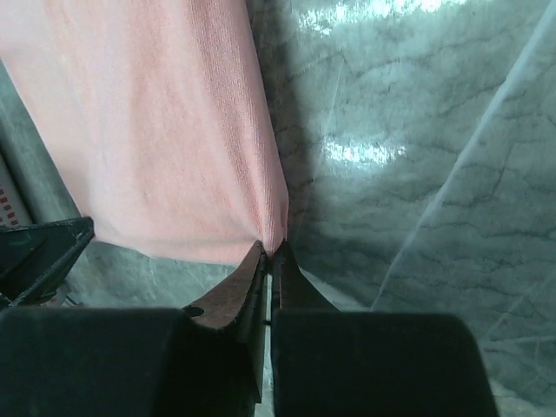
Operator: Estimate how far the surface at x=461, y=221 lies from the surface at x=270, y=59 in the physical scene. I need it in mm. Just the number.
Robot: 80
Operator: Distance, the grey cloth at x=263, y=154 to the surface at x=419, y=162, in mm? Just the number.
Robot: not in this picture
